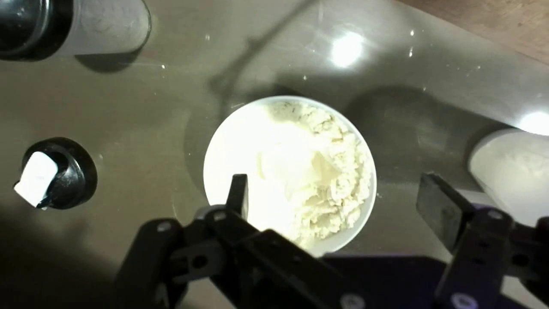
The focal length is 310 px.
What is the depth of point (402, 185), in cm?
34.6
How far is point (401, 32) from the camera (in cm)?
30.8
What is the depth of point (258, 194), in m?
0.302
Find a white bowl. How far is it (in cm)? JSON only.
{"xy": [371, 189], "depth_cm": 28.1}
